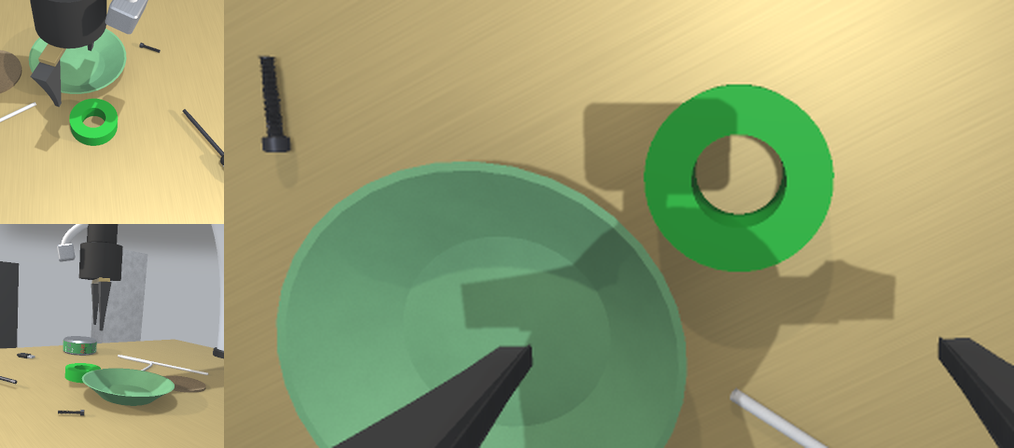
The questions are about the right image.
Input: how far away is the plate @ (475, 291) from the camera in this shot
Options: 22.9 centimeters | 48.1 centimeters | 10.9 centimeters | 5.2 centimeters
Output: 22.9 centimeters
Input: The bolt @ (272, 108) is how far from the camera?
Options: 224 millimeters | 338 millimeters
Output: 224 millimeters
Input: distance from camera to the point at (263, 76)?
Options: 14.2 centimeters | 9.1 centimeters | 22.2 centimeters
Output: 22.2 centimeters
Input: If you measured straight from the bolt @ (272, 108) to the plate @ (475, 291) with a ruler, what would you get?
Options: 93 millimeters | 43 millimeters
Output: 93 millimeters
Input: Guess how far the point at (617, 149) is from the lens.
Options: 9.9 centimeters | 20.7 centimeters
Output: 20.7 centimeters
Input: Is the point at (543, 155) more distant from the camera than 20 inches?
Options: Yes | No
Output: No
